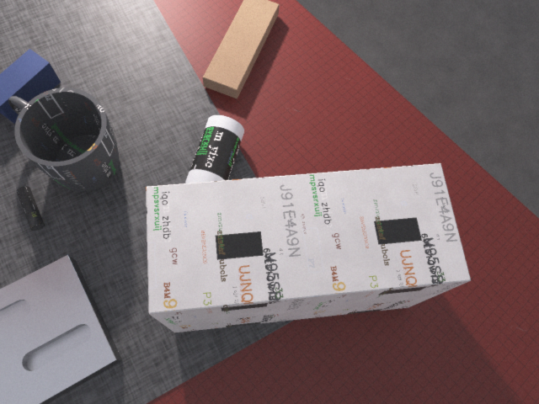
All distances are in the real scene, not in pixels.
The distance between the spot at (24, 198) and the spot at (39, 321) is 5.5 in.
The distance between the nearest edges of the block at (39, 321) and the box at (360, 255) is 2.3 in.
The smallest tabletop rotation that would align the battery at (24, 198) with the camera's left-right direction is 62°.
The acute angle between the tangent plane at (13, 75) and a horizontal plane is 0°.
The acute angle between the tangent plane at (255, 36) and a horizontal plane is 0°.
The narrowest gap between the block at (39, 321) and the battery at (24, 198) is 2.0 in.
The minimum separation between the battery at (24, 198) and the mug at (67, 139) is 1.1 in.
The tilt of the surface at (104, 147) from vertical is 1°.
